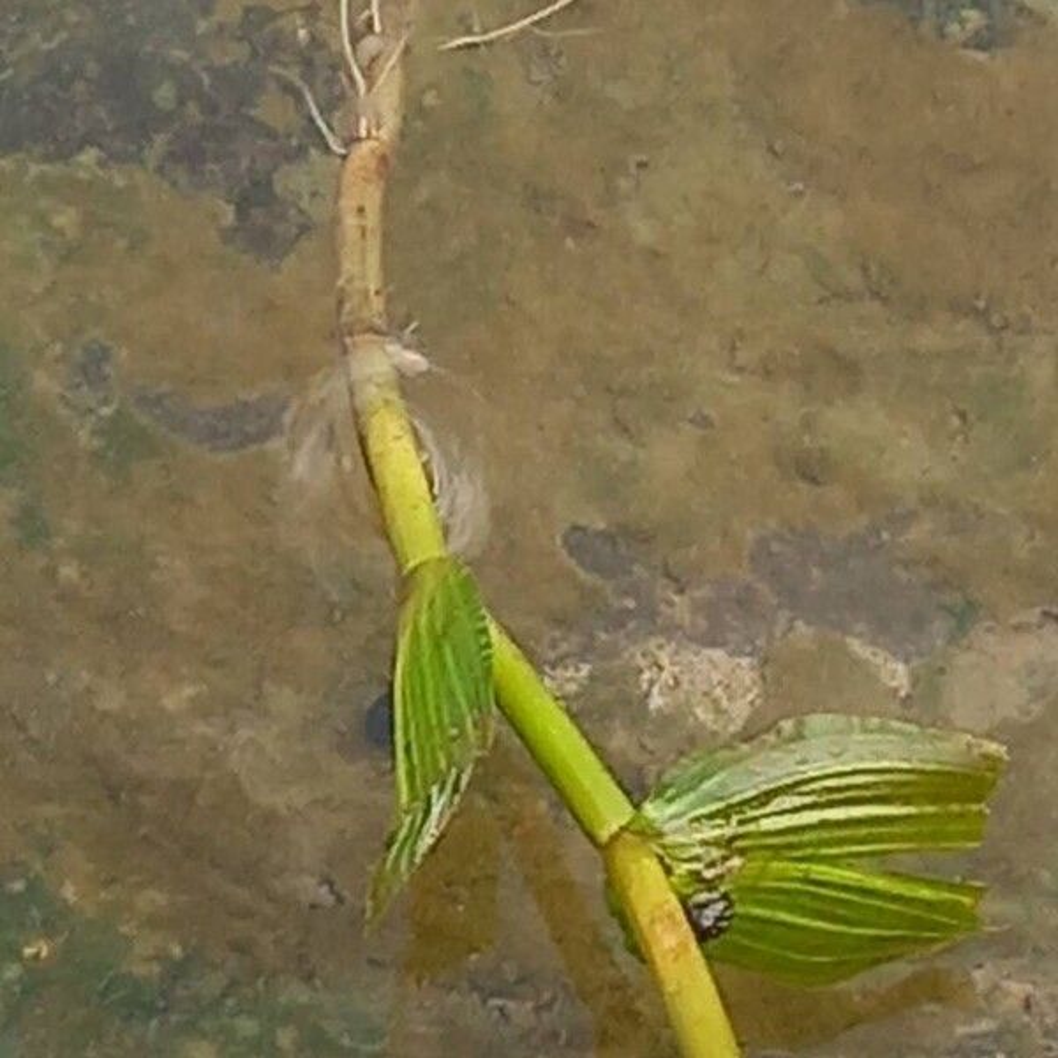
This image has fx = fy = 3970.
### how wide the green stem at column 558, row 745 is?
About 5 mm

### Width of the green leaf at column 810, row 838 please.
About 24 mm

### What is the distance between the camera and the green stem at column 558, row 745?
About 371 mm

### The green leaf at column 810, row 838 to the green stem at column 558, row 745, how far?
About 26 mm

